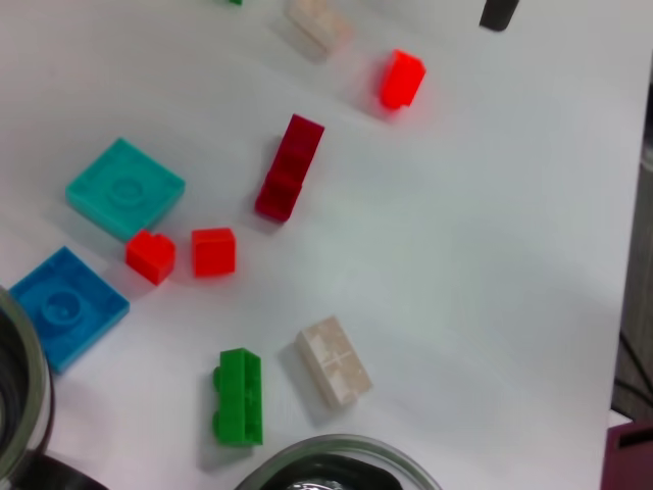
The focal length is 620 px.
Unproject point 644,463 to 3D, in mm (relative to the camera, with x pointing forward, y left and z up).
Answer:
(533, -277, -183)

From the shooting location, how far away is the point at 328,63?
0.316 m

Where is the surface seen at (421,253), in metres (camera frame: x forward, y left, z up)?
(0.280, -0.046, -0.002)

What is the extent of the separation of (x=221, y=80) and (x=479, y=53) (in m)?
0.151

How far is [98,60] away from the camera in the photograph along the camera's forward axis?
0.279 metres

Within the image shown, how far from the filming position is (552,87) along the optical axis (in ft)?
1.168

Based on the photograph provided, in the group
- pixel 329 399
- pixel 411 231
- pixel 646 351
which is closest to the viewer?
pixel 329 399

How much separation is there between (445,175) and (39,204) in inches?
7.15

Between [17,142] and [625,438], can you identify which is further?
[625,438]

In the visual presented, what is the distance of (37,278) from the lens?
0.732ft

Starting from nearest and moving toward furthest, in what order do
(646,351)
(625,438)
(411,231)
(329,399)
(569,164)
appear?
1. (329,399)
2. (411,231)
3. (569,164)
4. (625,438)
5. (646,351)

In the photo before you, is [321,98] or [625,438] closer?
[321,98]

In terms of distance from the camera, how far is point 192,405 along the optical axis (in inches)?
8.88

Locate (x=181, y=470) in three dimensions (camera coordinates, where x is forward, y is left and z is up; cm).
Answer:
(21.5, 4.7, -7.6)

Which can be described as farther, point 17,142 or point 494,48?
point 494,48

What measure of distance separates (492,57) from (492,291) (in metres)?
0.148

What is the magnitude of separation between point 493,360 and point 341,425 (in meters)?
0.074

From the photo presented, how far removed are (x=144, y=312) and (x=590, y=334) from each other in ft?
0.642

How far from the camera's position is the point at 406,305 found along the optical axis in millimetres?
266

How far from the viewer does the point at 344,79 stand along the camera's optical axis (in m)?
0.315

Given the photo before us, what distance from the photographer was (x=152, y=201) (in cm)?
24.7

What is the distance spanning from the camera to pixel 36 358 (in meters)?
0.178

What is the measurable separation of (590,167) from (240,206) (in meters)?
0.192
